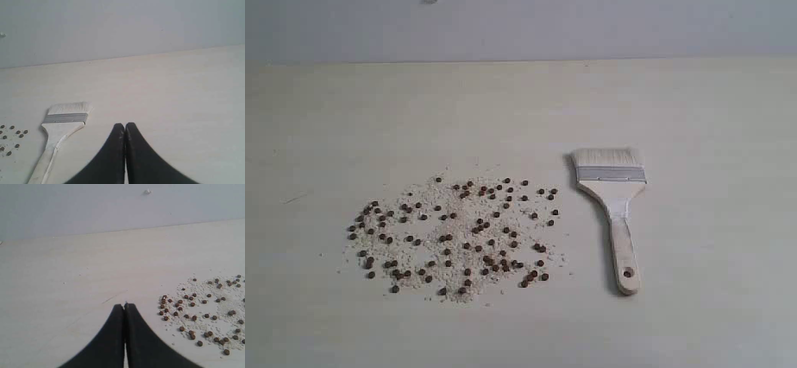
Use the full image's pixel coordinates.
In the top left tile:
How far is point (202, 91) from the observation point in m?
0.464

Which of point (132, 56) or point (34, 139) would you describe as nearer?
point (34, 139)

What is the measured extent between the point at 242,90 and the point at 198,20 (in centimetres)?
27.2

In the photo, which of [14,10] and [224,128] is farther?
[14,10]

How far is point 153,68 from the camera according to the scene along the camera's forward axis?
58.7 centimetres

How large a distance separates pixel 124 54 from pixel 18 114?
38.5 centimetres

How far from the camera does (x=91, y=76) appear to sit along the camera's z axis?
0.577 m

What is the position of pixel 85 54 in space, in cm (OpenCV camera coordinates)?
(-13.1, -10.8, 68.2)

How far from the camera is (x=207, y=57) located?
611mm

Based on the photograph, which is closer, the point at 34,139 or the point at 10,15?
the point at 34,139

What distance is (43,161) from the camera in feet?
1.077

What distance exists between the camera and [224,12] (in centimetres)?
59.5

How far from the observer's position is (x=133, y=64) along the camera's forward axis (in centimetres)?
62.1

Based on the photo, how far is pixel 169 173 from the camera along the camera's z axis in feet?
0.217

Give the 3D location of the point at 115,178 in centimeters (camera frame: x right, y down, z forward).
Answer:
(-0.2, 3.1, 6.4)

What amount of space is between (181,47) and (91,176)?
0.655 meters

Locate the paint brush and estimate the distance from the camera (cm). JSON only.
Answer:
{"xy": [61, 126], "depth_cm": 40.0}

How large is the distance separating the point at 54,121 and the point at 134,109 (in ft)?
0.596
